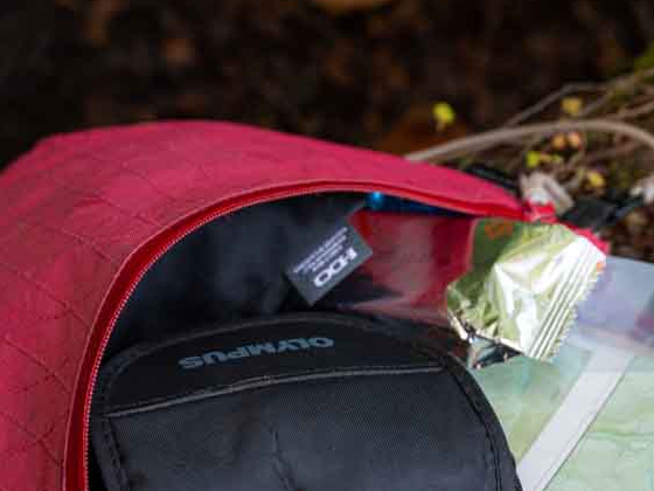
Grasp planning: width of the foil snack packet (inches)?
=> 2.1
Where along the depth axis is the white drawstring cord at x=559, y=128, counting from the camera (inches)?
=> 28.8
